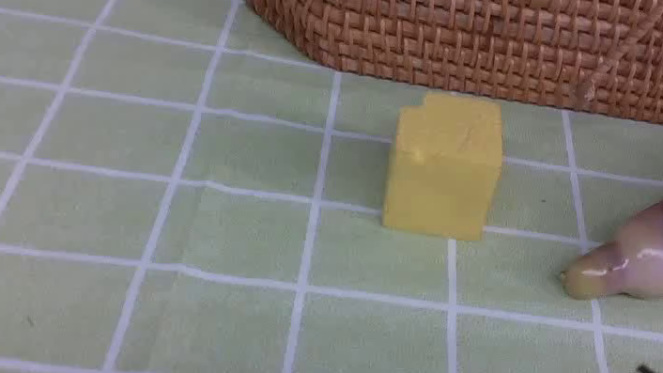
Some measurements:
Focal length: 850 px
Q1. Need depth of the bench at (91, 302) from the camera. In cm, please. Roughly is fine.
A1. The depth is 25 cm.

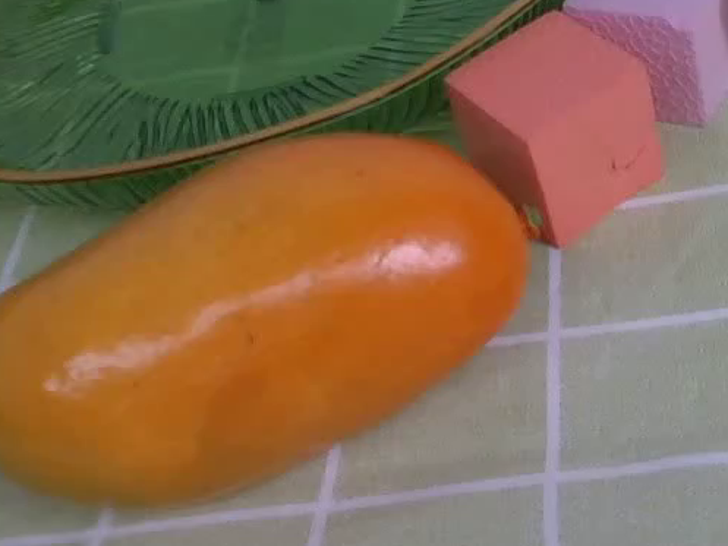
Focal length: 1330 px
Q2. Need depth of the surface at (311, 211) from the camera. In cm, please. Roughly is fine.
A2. The depth is 26 cm.

